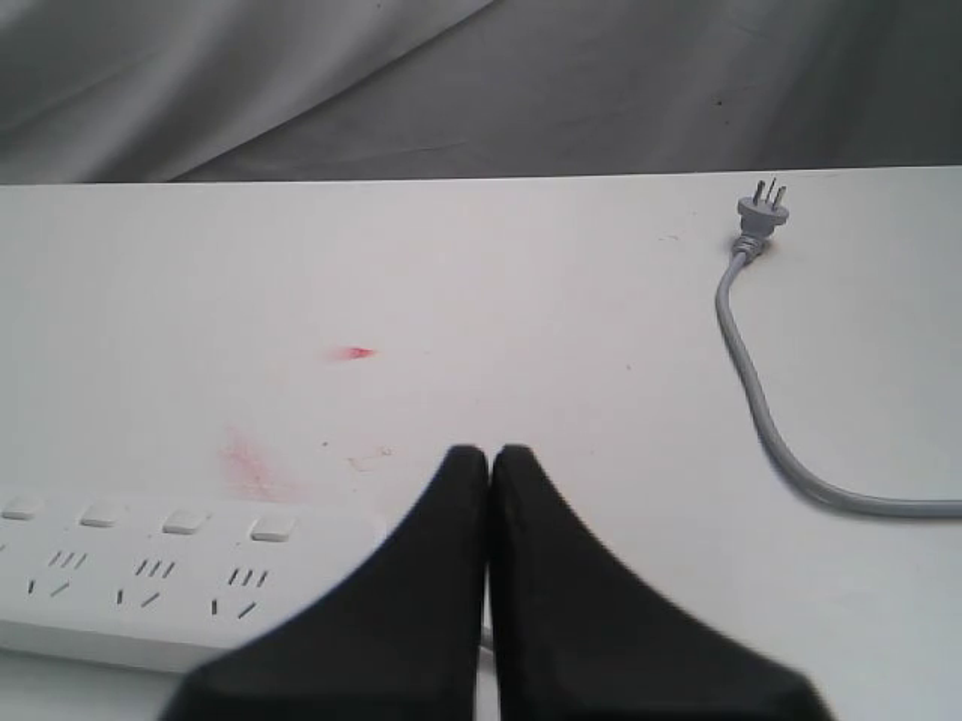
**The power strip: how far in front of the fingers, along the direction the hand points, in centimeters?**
about 14.9 centimeters

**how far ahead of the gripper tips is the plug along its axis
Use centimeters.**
about 39.9 centimeters

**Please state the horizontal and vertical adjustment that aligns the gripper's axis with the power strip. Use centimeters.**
left: 13.0 centimeters and down: 13.0 centimeters

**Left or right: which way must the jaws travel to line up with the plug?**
right

